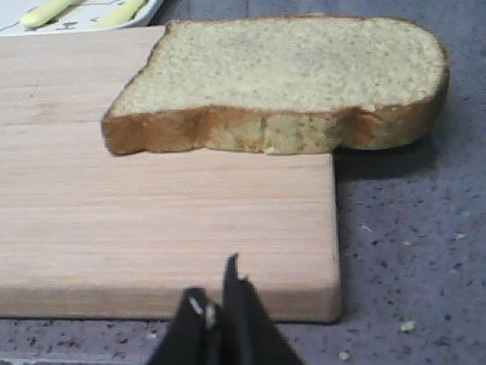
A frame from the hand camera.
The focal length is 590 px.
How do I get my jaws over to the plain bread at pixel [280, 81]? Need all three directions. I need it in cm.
2.7 cm right, then 1.6 cm up, then 15.9 cm forward
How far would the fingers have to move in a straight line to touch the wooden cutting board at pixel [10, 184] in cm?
About 15.9 cm
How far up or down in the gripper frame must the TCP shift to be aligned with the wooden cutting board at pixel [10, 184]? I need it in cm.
2.2 cm down
